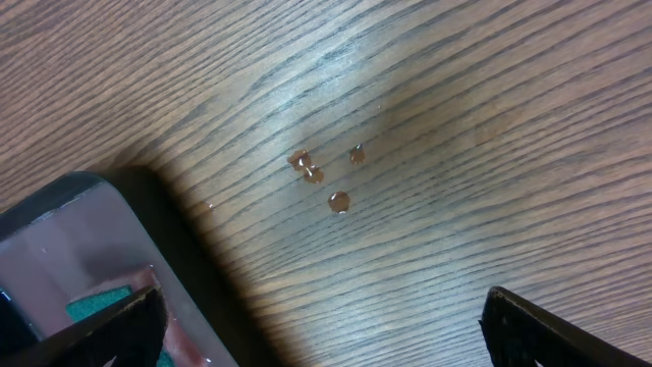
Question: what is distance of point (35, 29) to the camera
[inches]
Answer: ~7.7 in

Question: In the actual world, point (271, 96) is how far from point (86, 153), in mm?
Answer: ~132 mm

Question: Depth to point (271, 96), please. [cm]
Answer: ~19.0 cm

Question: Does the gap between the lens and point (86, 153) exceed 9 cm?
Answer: yes

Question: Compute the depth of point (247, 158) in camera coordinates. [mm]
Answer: ~203 mm

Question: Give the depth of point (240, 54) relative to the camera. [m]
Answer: ~0.185 m

